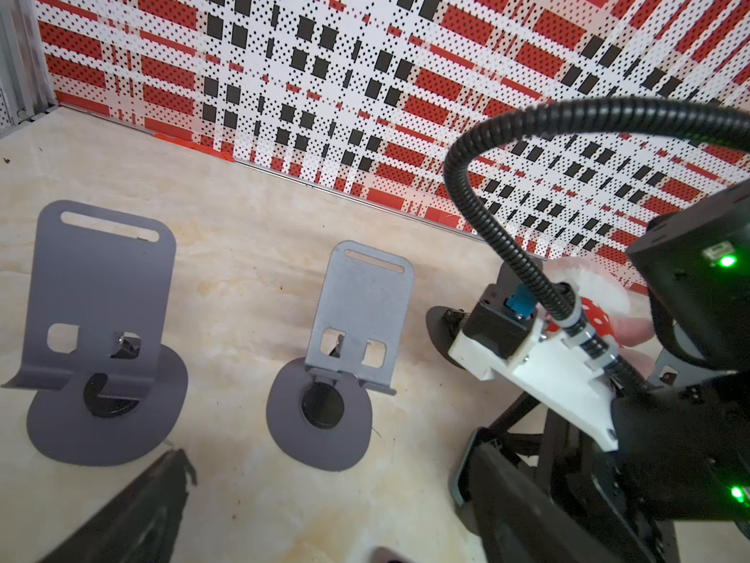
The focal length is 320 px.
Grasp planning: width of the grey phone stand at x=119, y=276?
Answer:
around 10.0 centimeters
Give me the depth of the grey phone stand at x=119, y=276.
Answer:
around 16.1 centimeters
